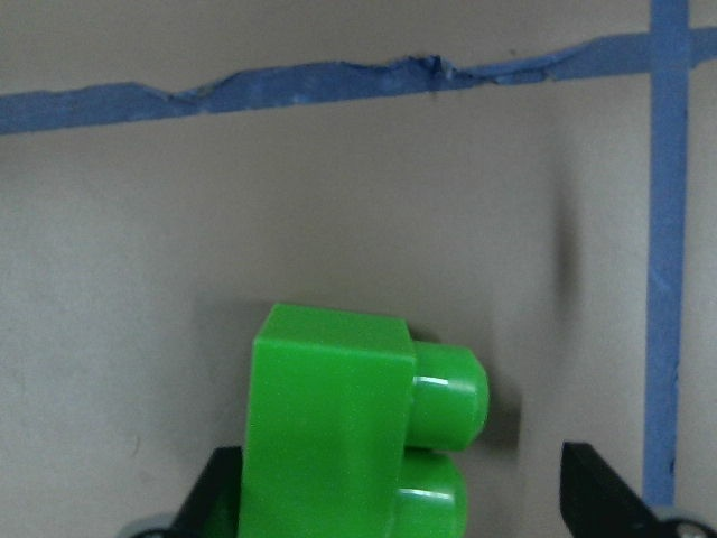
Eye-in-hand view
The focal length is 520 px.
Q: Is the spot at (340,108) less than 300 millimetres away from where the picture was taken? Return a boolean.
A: true
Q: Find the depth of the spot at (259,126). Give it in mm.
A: 138 millimetres
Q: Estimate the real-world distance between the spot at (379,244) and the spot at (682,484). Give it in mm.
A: 121 millimetres
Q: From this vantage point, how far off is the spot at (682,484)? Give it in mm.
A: 160 millimetres
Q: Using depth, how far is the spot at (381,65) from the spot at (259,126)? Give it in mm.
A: 36 millimetres
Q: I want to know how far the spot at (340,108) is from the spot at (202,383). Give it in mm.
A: 88 millimetres
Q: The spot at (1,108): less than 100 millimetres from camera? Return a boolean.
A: false
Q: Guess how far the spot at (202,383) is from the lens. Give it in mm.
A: 152 millimetres
